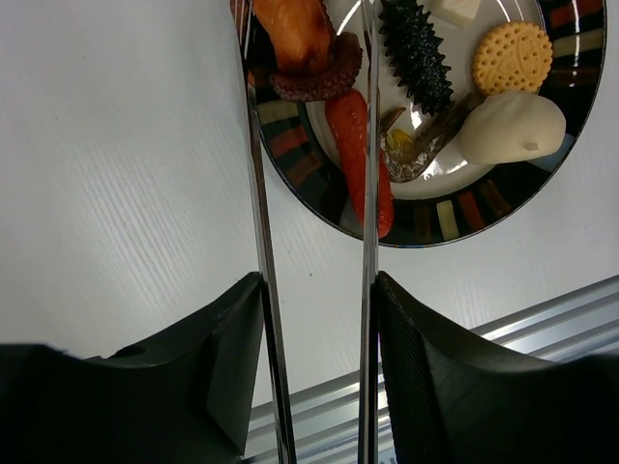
Determine the distance from the dark striped plate near (455,217) to the cream dumpling near (513,126). In metres, please. Leave out the unit. -> 0.078
Find the distance between the cream dumpling near (513,126) and the camera. In metres, please. Leave out the unit. -> 0.209
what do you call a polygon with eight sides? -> an octagon
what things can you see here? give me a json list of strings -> ["dark plate with a striped rim", "round cookie", "smooth cream lump", "dark green bumpy item", "long red item", "brown curved item", "orange chunk", "pale block", "black gripper fingers", "silver rails"]
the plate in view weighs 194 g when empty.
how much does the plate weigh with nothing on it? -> the empty plate weighs 194 g.
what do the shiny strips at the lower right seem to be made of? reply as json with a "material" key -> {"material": "metal"}
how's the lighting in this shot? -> a bit dim, darker at the bottom
